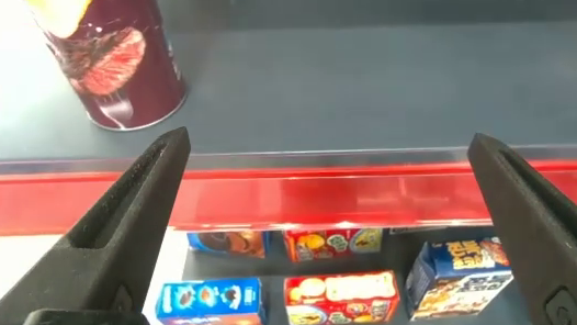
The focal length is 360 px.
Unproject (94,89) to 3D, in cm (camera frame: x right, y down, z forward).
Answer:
(-11.4, -4.3, 21.3)

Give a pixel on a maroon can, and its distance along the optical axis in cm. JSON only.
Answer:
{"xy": [103, 38], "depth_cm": 19.1}

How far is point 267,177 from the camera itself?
0.700 feet

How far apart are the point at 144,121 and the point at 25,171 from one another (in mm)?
78

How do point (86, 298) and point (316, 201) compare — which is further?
point (316, 201)

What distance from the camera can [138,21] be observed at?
19.6 cm

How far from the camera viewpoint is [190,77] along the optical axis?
270 mm

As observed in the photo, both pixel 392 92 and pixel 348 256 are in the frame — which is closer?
pixel 392 92

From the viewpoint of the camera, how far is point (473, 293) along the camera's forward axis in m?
0.46

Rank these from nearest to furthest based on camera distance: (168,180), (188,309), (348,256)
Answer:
(168,180) < (188,309) < (348,256)

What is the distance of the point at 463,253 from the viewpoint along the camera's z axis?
0.43m

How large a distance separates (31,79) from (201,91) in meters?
0.14

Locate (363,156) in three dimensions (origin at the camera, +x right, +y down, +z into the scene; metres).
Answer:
(0.045, -0.004, 0.210)

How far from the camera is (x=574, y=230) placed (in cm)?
8.3

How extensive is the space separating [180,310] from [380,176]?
384 millimetres

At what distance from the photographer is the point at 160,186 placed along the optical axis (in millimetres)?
105

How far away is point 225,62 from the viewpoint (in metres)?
0.28

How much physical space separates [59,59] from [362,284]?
1.397ft
